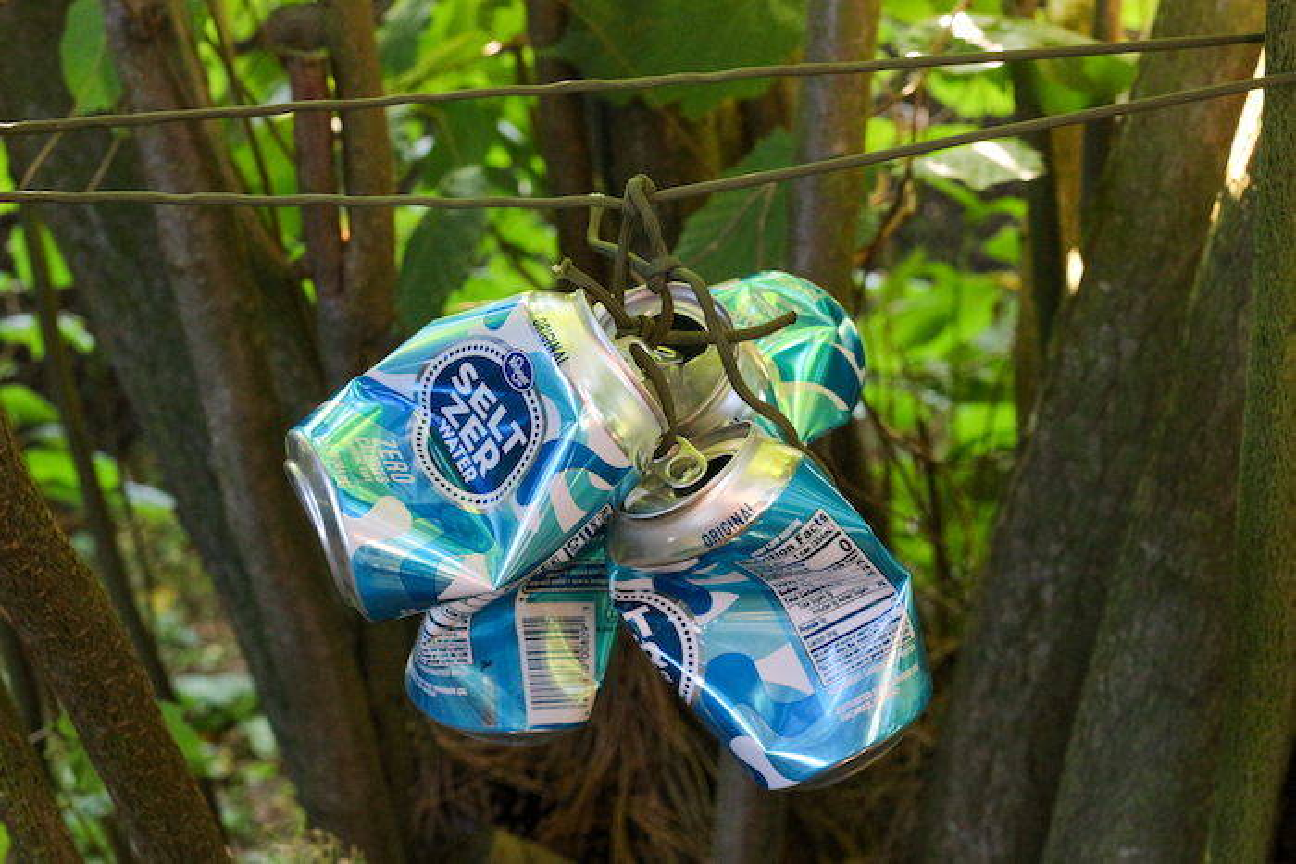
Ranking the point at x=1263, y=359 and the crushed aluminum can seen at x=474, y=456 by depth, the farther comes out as the point at x=1263, y=359.
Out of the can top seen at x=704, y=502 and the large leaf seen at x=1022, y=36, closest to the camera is the can top.
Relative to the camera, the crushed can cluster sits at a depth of 0.448 m.
